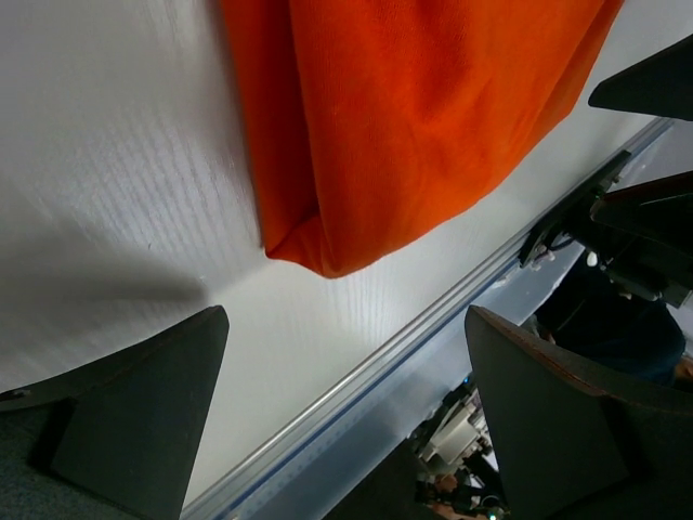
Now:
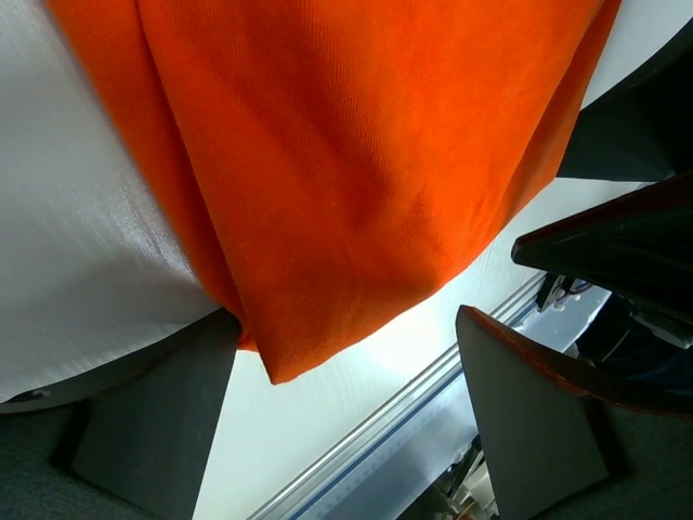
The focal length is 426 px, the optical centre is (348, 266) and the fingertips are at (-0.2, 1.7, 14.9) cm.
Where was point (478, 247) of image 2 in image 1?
[508, 167]
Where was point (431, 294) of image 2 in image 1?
[467, 207]
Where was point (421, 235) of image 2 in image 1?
[475, 137]
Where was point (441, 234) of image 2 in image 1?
[489, 141]
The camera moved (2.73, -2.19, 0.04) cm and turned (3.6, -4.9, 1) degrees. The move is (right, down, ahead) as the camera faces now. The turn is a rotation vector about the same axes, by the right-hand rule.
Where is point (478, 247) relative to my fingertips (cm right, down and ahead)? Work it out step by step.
Match in image 1: (508, 167)
Lens distortion: small
Corrected for the turn = (508, 167) rotated by (-3.6, 4.9, -1) degrees = (547, 189)
Parallax in x = 547 - 478 = 69 px
Pixels from centre = 547 - 348 = 199 px
Depth = (focal length * move right - pixels from centre * move ahead) / parallax = (426 * 2.73 - 199 * 0.04) / 69 = (1162.98 - 7.96) / 69 = 1155.02 / 69 = 16.7 cm
Right of the camera = (x - centre x) * depth / focal length = (478 - 348) * 16.7 / 426 = 5.1 cm
Down from the camera = (y - centre y) * depth / focal length = (247 - 266) * 16.7 / 426 = -0.7 cm
Offset = (right, down, depth) - fingertips = (5.1, -0.7, 16.7) - (-0.2, 1.7, 14.9) = (5.3, -2.4, 1.8) cm
If I closed now, would that point be between the fingertips? no
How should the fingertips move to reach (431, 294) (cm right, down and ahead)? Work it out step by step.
Match in image 1: (467, 207)
Lens distortion: small
Corrected for the turn = (467, 207) rotated by (-3.6, 4.9, -1) degrees = (506, 230)
Parallax in x = 506 - 431 = 75 px
Pixels from centre = 506 - 348 = 158 px
Depth = (focal length * move right - pixels from centre * move ahead) / parallax = (426 * 2.73 - 158 * 0.04) / 75 = (1162.98 - 6.32) / 75 = 1156.66 / 75 = 15.4 cm
Right of the camera = (x - centre x) * depth / focal length = (431 - 348) * 15.4 / 426 = 3.0 cm
Down from the camera = (y - centre y) * depth / focal length = (294 - 266) * 15.4 / 426 = 1.0 cm
Offset = (right, down, depth) - fingertips = (3.0, 1.0, 15.4) - (-0.2, 1.7, 14.9) = (3.2, -0.7, 0.5) cm
If I closed now, would that point be between the fingertips? maybe
